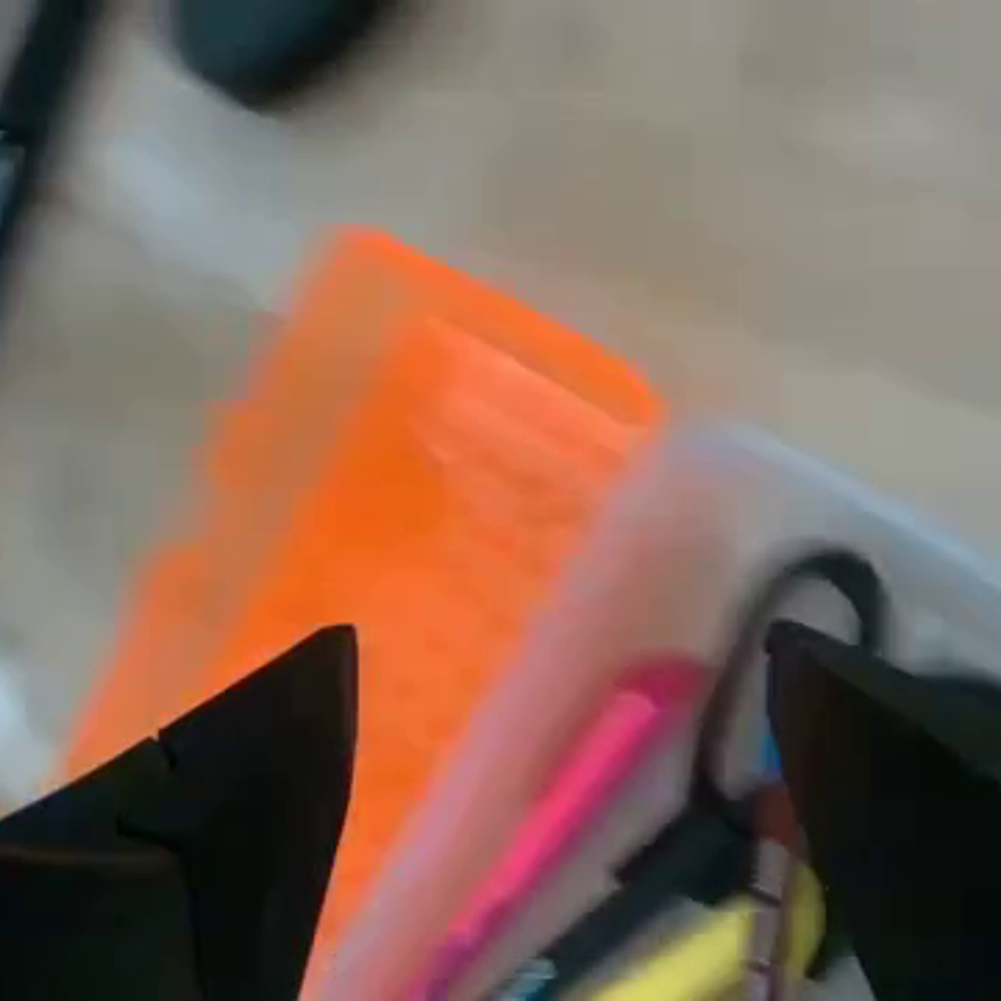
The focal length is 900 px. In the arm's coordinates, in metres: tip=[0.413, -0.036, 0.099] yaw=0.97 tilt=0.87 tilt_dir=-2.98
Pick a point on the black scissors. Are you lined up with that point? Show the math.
Black scissors: at (696, 860)
Going straight down, the gripper lands at: (837, 681)
Gap right in the image ≈ -0.022 m
Gap up in the image ≈ -0.035 m
Image right, in the arm's axes = (cos(yaw), sin(yaw)) = (cos(0.97), sin(0.97)) = (0.565, 0.825)
Image up, in the arm's axes = (-sin(yaw), cos(yaw)) = (-0.825, 0.565)
Move = gap right × image right + gap up × image up = -0.022 × (0.565, 0.825) + (-0.035) × (-0.825, 0.565) = (0.016, -0.038) m
Target = tip + move = (0.413, -0.036) + (0.016, -0.038) = (0.429, -0.074) m
Distance to move = √(0.016² + (-0.038)²) = 0.041 m
Lined up (within 0.02 m)? 0.041 ≥ 0.02, so no
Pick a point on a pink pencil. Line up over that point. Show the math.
Pink pencil: at (657, 685)
Going straight down, the gripper lands at: (837, 681)
Gap right in the image ≈ -0.037 m
Gap up in the image ≈ 0.000 m
Image right, in the arm's axes = (cos(yaw), sin(yaw)) = (cos(0.97), sin(0.97)) = (0.565, 0.825)
Image up, in the arm's axes = (-sin(yaw), cos(yaw)) = (-0.825, 0.565)
Move = gap right × image right + gap up × image up = -0.037 × (0.565, 0.825) + 0.000 × (-0.825, 0.565) = (-0.021, -0.031) m
Target = tip + move = (0.413, -0.036) + (-0.021, -0.031) = (0.392, -0.067) m
Distance to move = √((-0.021)² + (-0.031)²) = 0.037 m
Lined up already (within 0.02 m)? 0.037 ≥ 0.02, so no
